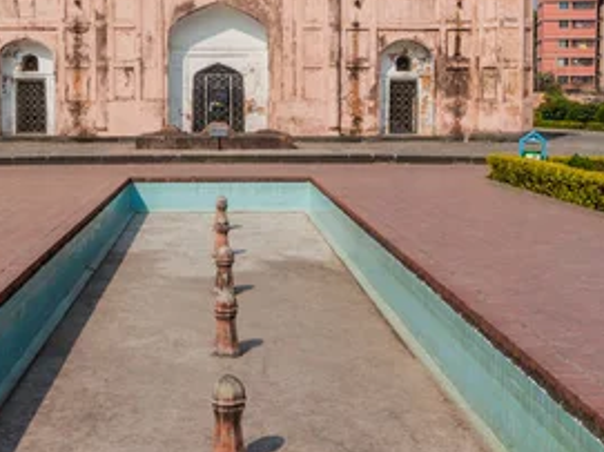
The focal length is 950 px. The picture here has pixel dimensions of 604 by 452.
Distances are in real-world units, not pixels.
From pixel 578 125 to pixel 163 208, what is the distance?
84.6 feet

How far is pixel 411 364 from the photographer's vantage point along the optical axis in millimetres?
7599

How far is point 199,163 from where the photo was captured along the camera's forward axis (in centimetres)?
2065

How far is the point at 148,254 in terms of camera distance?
39.3 feet

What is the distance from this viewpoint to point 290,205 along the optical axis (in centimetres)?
1652

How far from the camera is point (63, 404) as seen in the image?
21.2ft

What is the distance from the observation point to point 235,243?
12.6m

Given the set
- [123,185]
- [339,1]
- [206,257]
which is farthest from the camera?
[339,1]

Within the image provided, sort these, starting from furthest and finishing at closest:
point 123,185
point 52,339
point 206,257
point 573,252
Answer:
1. point 123,185
2. point 206,257
3. point 573,252
4. point 52,339

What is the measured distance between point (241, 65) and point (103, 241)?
16937 millimetres

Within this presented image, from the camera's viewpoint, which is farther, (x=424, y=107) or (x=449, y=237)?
(x=424, y=107)

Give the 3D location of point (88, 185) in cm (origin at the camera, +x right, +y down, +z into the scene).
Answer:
(-350, -66, 1532)

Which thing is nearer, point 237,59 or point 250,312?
point 250,312

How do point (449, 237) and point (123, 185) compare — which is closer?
point (449, 237)

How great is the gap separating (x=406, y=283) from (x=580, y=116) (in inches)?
1280

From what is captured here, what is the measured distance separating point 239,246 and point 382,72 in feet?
56.7

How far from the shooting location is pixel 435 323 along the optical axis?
7.64m

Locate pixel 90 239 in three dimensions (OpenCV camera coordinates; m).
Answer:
(-2.56, 0.16, 11.39)

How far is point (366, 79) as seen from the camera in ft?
92.6

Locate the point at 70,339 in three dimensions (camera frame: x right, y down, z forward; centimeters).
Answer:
(-197, 96, 805)

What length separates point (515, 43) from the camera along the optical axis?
27980 mm

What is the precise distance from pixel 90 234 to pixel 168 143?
41.7 feet

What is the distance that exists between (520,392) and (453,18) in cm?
2395
